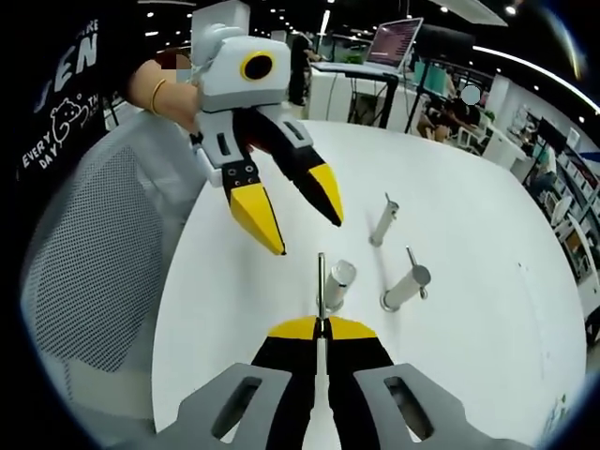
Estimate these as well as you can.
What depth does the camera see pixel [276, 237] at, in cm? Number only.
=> 11.6
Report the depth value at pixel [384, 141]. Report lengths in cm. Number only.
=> 45.1
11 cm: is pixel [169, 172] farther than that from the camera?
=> yes
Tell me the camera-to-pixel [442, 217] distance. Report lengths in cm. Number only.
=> 28.5
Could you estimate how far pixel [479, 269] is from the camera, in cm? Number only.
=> 22.0
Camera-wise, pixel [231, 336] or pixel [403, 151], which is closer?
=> pixel [231, 336]
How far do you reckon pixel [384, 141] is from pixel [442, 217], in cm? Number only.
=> 26.7
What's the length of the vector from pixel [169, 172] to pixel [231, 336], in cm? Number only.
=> 24.7
